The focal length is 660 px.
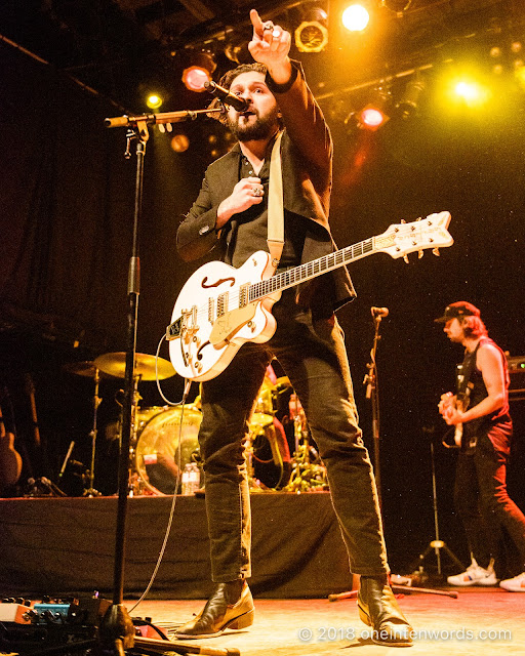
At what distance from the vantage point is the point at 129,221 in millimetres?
8141

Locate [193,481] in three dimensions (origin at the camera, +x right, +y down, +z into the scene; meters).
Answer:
(-0.61, 1.35, 5.85)

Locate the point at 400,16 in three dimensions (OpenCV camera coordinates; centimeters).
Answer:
(133, -300, 641)

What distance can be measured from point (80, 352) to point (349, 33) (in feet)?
14.9

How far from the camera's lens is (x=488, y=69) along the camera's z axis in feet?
23.3

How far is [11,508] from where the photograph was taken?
16.1ft

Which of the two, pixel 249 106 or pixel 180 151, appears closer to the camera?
pixel 249 106

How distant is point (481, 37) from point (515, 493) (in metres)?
4.70

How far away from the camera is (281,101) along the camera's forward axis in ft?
8.30

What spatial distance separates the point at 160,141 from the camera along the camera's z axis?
28.2 ft

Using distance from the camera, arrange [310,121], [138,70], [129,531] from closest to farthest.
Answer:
[310,121] → [129,531] → [138,70]

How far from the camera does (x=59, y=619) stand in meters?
2.55

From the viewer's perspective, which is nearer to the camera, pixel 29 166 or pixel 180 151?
pixel 29 166

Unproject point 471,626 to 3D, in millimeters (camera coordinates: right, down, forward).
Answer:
(914, 1309, 2910)

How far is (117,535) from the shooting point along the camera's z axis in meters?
2.14

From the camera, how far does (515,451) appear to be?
6.94m

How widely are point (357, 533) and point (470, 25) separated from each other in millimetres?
6069

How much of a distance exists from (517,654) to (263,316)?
147cm

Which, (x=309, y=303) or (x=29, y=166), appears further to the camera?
(x=29, y=166)

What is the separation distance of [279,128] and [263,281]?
84 cm

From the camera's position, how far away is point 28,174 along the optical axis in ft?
23.2

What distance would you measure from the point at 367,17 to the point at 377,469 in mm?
4446

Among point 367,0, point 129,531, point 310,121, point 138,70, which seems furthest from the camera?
point 138,70
